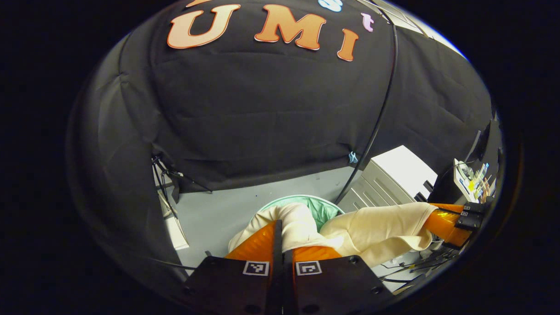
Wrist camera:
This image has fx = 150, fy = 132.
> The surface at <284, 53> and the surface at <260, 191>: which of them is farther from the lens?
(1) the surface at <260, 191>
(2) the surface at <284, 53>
1
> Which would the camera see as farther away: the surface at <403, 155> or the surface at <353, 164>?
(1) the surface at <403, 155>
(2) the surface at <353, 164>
2
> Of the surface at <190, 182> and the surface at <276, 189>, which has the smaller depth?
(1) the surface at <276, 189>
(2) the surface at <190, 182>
2
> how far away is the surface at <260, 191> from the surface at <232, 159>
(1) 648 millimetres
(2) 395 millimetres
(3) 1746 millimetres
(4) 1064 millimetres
2
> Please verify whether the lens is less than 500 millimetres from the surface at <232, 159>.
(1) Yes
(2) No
2
